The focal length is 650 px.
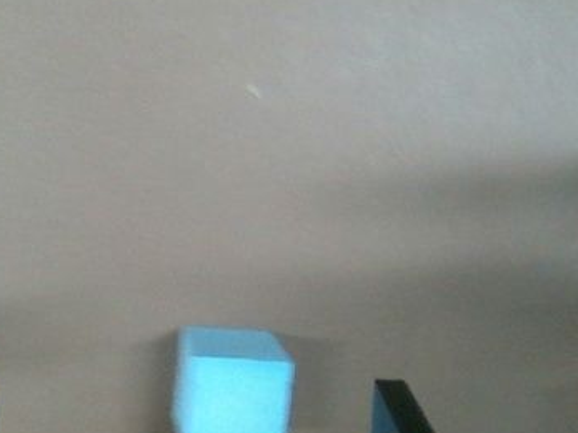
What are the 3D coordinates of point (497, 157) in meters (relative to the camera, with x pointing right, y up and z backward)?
(0.139, 0.041, -0.450)

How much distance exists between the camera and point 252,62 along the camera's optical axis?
15.83 inches

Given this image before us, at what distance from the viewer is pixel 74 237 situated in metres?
0.391

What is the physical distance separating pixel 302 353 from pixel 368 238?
0.287ft

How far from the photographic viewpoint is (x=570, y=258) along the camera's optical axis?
1.550 feet

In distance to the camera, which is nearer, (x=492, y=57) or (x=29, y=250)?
(x=29, y=250)

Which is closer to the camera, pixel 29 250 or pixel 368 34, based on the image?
pixel 29 250

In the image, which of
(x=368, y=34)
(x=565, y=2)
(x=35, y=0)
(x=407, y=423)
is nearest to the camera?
(x=407, y=423)

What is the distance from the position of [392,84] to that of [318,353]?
0.184 m

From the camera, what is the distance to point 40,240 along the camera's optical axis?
0.387 metres

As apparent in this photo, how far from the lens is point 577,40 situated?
453 mm

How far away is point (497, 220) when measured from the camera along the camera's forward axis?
0.455 meters

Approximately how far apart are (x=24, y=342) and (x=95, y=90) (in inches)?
6.40

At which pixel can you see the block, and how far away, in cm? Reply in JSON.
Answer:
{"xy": [235, 392], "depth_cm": 36.7}

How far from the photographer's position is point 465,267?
45.5cm

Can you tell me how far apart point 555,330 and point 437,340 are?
0.289 feet

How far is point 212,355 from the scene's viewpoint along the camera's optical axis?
1.207 ft

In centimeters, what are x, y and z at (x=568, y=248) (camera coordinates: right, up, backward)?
(19.3, -2.2, -47.1)
